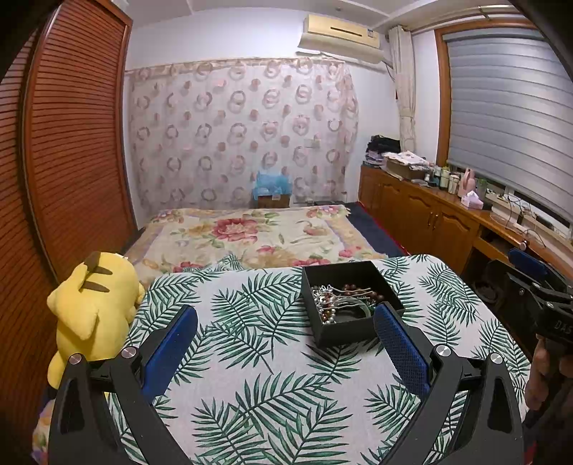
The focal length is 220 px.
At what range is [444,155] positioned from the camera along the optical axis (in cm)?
152.8

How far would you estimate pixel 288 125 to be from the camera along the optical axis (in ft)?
6.305

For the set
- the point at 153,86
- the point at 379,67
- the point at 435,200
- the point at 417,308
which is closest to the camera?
the point at 417,308

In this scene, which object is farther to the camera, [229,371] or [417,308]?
[417,308]

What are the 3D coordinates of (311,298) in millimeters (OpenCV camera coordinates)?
(36, 79, 305)

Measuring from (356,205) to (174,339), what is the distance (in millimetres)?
1650

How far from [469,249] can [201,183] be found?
2.292 m

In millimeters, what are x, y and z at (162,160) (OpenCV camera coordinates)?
(-1212, -808, 1808)

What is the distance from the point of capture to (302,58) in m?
1.589

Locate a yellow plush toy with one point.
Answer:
(92,303)

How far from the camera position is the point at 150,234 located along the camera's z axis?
3.590ft

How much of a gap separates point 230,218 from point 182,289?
40.98 inches

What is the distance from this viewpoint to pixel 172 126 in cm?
167.7

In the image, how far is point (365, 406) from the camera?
0.199 metres

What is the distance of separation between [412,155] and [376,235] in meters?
1.097

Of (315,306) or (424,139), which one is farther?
(424,139)

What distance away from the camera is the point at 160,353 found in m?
0.069

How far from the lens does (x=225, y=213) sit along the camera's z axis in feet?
4.756

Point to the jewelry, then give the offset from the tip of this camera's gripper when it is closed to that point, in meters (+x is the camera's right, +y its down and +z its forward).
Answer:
[341,300], offset (0.086, 0.056, 0.201)

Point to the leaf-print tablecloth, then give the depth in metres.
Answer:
(250, 358), 0.265 metres
